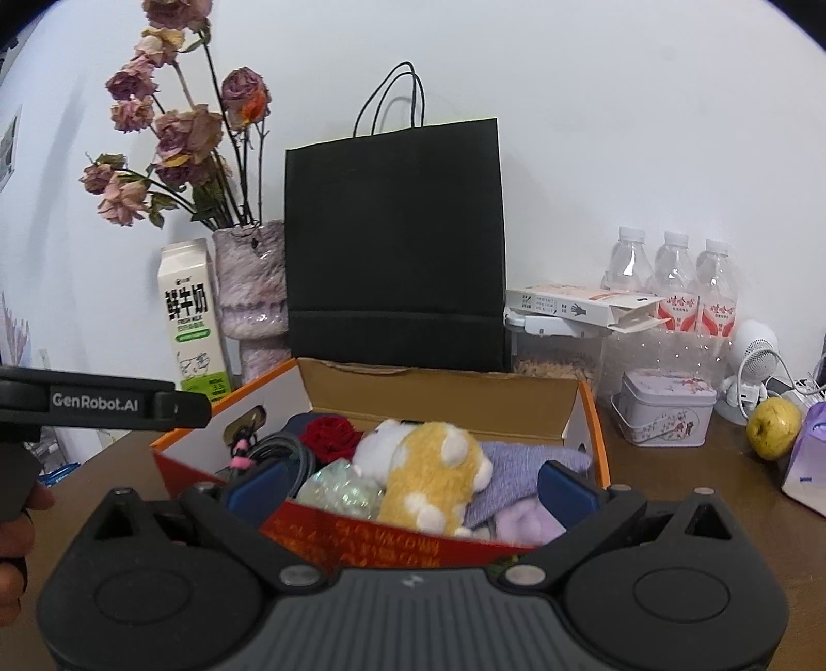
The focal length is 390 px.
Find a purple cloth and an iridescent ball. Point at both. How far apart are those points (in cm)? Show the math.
Purple cloth: at (522, 465), depth ≈ 24.3 cm
Iridescent ball: at (341, 488), depth ≈ 23.2 cm
Offset across the image ≈ 11.8 cm
Depth offset = 24.3 − 23.2 = 1.1 cm
Total distance = √(offset across the image² + depth offset²) = √(11.8² + 1.1²) = 11.9 cm
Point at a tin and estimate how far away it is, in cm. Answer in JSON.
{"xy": [666, 411], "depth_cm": 33.0}
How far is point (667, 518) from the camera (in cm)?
7.3
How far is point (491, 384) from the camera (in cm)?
37.7
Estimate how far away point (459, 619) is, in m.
0.046
